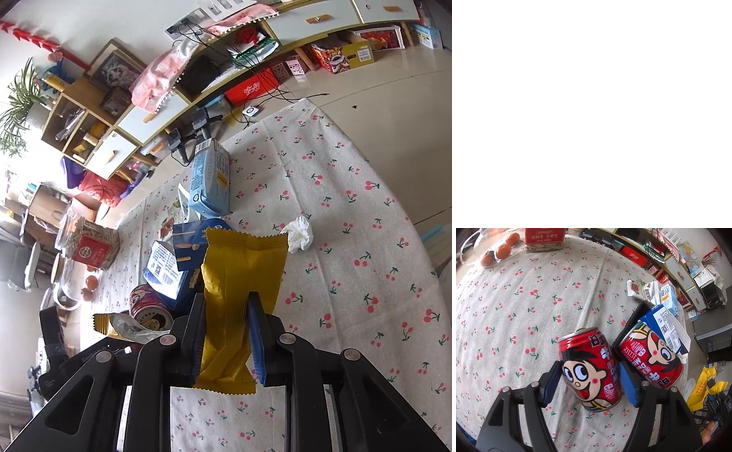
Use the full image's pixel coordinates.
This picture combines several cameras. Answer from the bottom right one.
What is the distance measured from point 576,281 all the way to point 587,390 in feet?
0.518

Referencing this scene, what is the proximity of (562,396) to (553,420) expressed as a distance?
0.040 meters

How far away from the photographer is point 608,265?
196mm

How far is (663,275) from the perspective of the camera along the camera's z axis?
804mm

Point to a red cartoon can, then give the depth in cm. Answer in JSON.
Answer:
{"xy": [590, 371], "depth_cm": 8.9}

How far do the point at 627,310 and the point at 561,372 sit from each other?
152 mm

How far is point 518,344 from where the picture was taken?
0.370ft

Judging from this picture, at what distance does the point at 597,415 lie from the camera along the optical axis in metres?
0.125

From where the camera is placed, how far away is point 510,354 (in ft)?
0.349

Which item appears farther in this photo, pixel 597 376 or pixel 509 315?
pixel 509 315

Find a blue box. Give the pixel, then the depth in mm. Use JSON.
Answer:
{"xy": [662, 326], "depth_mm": 135}

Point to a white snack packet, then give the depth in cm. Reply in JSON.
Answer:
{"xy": [643, 292], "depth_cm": 21.2}

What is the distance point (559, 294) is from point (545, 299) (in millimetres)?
22

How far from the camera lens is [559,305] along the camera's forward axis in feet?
0.462

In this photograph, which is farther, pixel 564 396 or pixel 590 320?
pixel 590 320

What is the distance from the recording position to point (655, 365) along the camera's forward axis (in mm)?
95

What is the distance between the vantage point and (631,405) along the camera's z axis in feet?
0.473

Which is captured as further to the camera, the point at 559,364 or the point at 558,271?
the point at 558,271

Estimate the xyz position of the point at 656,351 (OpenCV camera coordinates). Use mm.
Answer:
(72, 16, 96)

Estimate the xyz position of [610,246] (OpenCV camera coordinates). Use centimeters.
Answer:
(18.8, -80.1, 67.6)
